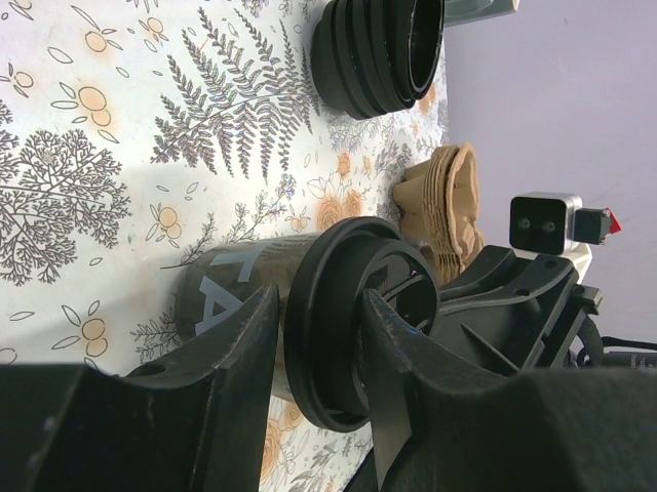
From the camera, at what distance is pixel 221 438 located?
6.8 centimetres

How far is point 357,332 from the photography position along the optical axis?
0.139 metres

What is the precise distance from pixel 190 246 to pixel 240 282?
5.0cm

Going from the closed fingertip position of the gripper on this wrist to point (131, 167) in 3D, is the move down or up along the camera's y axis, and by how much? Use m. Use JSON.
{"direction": "up", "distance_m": 0.055}

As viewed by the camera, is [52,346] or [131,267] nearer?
[52,346]

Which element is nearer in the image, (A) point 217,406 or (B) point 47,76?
(A) point 217,406

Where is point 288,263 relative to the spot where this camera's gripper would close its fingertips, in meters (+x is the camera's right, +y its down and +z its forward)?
(-0.011, -0.012, 0.013)

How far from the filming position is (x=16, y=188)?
0.472 ft

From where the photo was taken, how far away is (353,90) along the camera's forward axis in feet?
0.933

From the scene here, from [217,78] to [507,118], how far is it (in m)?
0.524

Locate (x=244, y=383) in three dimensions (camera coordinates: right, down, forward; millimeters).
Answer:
(-17, 30, 88)

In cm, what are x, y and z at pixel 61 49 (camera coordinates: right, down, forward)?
(-10.1, -7.8, 15.5)

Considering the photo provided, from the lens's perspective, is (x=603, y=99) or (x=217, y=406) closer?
(x=217, y=406)

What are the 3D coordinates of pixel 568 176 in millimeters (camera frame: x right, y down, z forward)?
(364, -107, 586)

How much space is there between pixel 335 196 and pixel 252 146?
104mm

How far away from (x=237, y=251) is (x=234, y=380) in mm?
122

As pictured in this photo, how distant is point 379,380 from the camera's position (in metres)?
0.098

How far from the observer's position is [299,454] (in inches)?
11.71

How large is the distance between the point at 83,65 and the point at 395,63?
0.610 feet

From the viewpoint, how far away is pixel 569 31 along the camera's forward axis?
21.31 inches

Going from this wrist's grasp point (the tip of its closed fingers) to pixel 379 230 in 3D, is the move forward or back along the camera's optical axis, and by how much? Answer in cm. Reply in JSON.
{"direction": "forward", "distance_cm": 2.5}

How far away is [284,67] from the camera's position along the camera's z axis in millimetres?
272

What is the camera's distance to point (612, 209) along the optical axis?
0.569m

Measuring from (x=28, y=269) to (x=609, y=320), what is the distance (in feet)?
2.371

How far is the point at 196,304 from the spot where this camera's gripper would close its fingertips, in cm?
7.1

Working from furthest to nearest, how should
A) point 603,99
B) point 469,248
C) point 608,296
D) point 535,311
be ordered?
point 608,296 → point 603,99 → point 469,248 → point 535,311

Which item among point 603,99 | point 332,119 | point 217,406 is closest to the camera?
point 217,406
